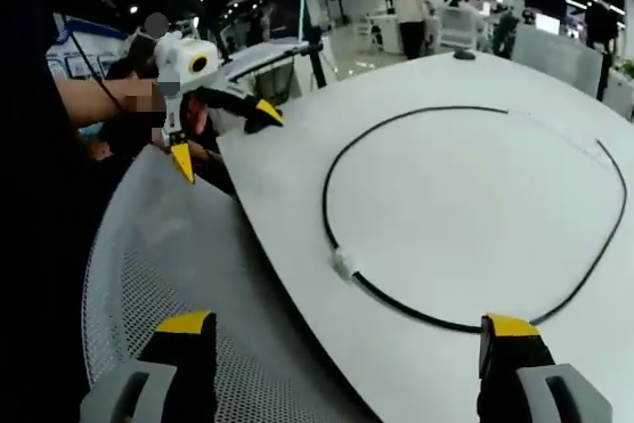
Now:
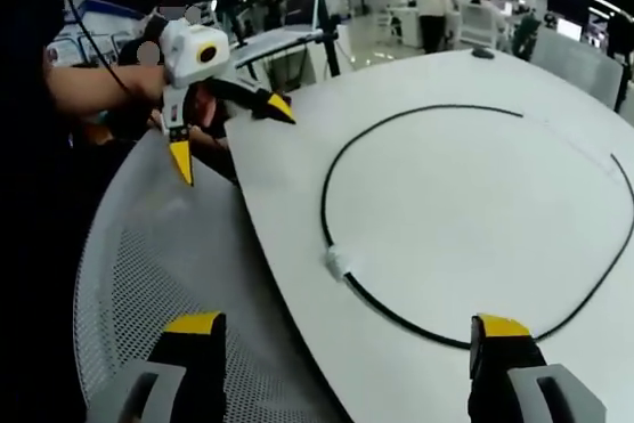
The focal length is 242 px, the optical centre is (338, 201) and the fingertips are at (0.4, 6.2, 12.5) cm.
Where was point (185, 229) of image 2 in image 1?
[187, 245]
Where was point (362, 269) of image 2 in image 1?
[366, 268]
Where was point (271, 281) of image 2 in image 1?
[279, 286]
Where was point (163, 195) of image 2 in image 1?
[164, 209]
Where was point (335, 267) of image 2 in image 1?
[343, 268]
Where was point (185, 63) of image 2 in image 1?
[178, 73]
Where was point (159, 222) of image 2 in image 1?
[160, 239]
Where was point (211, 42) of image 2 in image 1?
[202, 53]
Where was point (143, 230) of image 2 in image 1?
[146, 245]
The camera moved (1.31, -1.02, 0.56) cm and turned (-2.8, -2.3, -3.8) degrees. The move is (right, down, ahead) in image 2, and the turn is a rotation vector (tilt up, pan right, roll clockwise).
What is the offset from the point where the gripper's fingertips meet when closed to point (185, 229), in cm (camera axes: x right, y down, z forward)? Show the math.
Same point in image 1: (187, 245)
Lens distortion: too large to triangulate
Depth by eye ≈ 23.7 cm
Right of the camera ≈ -17.7 cm
Down from the camera ≈ 3.3 cm
Offset = (right, down, depth) − fingertips = (-17.7, 3.3, 23.7) − (0.4, 6.2, 12.5) = (-18.1, -2.9, 11.2) cm
Between the fingers? no
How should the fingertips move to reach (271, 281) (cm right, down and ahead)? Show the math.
Same point in image 1: (279, 286)
Lens distortion: small
With the camera's turn undone = (279, 286) rotated by (2.8, 2.3, 3.8) degrees = (285, 269)
Parallax in x = 285 − 271 = 14 px
Pixels from centre = 285 − 338 = -53 px
Depth = (focal length × move right − pixels from centre × move ahead) / parallax = (242 × 1.31 − (-53) × 0.56) / 14 = (317.02 − (-29.68)) / 14 = 346.7 / 14 = 24.8 cm
Right of the camera ≈ -7.3 cm
Down from the camera ≈ 8.8 cm
Offset = (right, down, depth) − fingertips = (-7.3, 8.8, 24.8) − (0.4, 6.2, 12.5) = (-7.7, 2.6, 12.3) cm
Between the fingers? no
